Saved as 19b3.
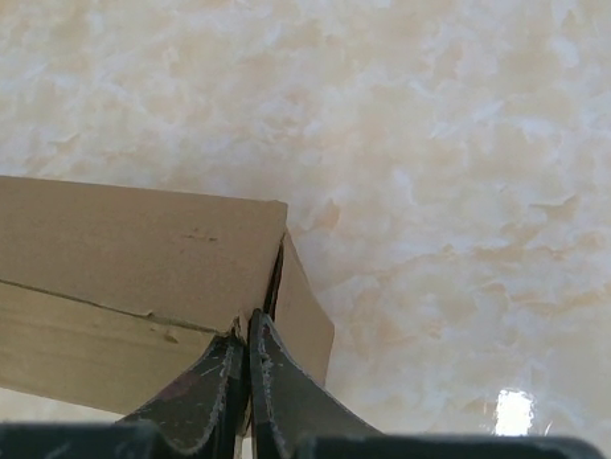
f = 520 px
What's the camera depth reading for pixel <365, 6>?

Approx. 38.7 centimeters

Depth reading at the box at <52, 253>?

Approx. 15.0 centimeters

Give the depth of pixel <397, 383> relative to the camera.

Approx. 31.3 centimeters

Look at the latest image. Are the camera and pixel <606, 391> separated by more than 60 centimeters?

No

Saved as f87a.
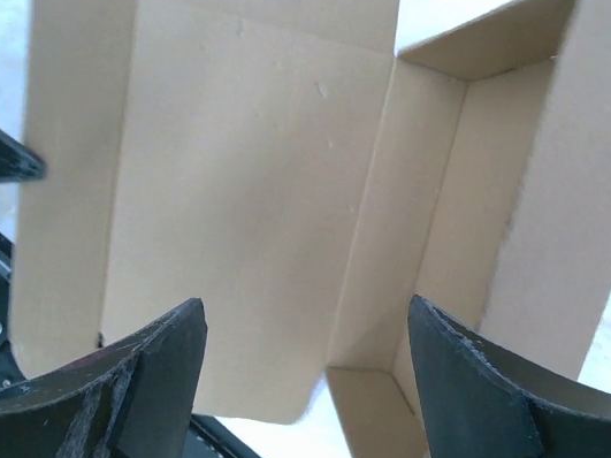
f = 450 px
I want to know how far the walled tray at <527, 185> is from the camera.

Approx. 18.5 centimeters

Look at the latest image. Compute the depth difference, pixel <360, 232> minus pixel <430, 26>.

Approx. -9.6 centimeters

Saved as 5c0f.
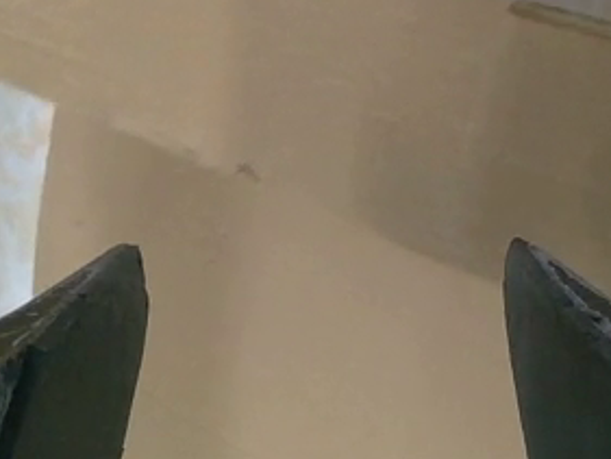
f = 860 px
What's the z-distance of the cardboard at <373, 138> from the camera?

Approx. 19.3 centimeters

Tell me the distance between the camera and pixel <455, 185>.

Approx. 18.4 centimeters

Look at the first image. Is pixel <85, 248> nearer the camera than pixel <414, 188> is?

Yes

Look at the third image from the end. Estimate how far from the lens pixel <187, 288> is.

Approx. 13.8 centimeters

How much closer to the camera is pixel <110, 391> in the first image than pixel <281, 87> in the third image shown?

5.6 centimeters

